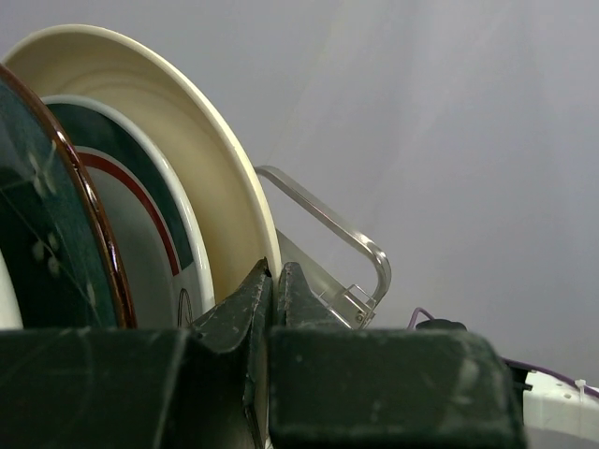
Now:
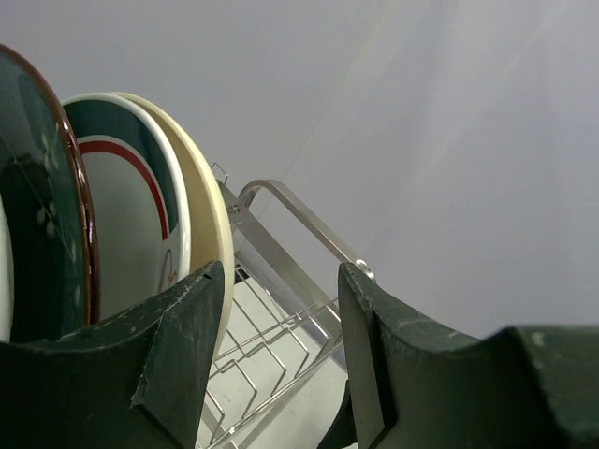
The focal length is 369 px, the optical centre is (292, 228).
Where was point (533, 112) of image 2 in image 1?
[524, 68]
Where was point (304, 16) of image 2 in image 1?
out of view
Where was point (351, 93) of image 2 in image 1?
[333, 64]
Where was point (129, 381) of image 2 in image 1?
on the gripper
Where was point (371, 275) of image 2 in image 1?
[382, 256]
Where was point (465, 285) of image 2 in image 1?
[466, 252]
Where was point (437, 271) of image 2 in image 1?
[437, 240]
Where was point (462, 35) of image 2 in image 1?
out of view
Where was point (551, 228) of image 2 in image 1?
[549, 186]
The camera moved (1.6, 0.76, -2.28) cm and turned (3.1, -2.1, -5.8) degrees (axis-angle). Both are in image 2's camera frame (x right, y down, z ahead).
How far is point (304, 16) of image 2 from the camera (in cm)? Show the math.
In image 1: out of view, so can't triangulate
Depth: about 56.4 cm
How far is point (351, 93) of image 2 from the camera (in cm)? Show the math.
In image 1: (333, 64)
Lens distortion: small
Without the rotation = (333, 64) rotated by (-3.1, 2.1, 5.8) degrees = (361, 92)
Shift in x = 361 - 351 = 10 px
Pixels from centre = 361 - 292 = 69 px
Depth = (focal length * move right - pixels from centre * move ahead) / shift = (369 * 1.6 - 69 * (-2.28)) / 10 = (590.4 - (-157.32)) / 10 = 747.72 / 10 = 74.8 cm
